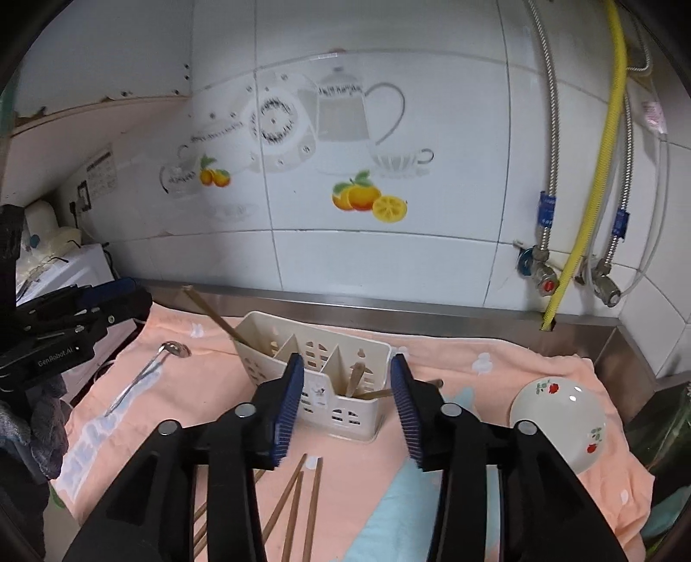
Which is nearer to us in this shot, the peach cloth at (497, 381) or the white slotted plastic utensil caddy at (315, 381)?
the white slotted plastic utensil caddy

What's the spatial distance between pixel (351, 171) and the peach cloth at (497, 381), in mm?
394 millimetres

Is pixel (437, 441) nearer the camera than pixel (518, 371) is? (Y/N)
Y

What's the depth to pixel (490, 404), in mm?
348 millimetres

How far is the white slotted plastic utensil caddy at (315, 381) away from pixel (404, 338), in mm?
183 millimetres

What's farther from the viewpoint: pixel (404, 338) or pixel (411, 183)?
pixel (404, 338)

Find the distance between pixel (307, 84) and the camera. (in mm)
259 millimetres

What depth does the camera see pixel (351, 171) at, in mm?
317 millimetres

